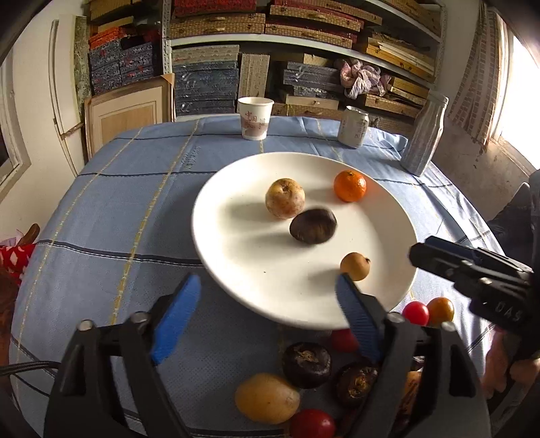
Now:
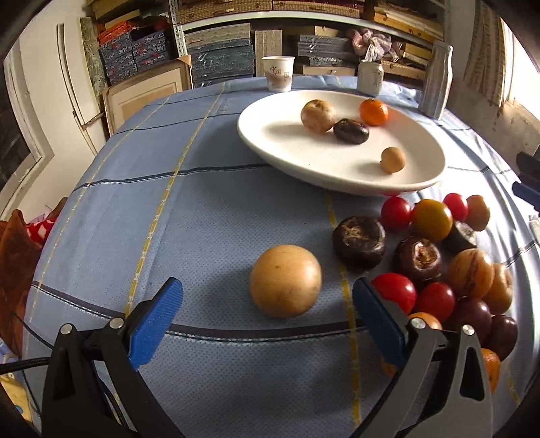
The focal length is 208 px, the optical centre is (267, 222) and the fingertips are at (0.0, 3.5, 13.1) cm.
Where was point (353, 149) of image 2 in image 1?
[315, 250]
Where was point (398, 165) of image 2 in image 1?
[360, 273]
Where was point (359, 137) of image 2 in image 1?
[324, 233]
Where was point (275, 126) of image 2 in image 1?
[237, 205]
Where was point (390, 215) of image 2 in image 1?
[339, 341]
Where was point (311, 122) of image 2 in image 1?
[276, 210]
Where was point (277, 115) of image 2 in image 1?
[241, 187]
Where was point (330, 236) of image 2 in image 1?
[280, 358]
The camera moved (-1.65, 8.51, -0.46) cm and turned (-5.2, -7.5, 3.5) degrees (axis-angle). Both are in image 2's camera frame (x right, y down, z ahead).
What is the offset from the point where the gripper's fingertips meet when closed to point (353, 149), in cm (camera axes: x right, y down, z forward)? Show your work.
Match in image 1: (315, 250)
Lens distortion: too large to triangulate
Depth by eye ≈ 21.8 cm
Right of the camera ≈ 10.1 cm
Down from the camera ≈ -8.6 cm
Offset = (right, down, depth) - fingertips = (10.1, -8.6, 21.8) - (0.0, 3.5, 13.1) = (10.1, -12.1, 8.7) cm
Between the fingers? no
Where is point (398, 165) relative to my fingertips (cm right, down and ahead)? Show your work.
Match in image 1: (360, 273)
Lens distortion: too large to triangulate
Depth by eye ≈ 17.0 cm
Right of the camera ≈ 13.0 cm
Down from the camera ≈ -5.6 cm
Offset = (right, down, depth) - fingertips = (13.0, -5.6, 17.0) - (0.0, 3.5, 13.1) = (13.0, -9.1, 3.9) cm
Between the fingers? no
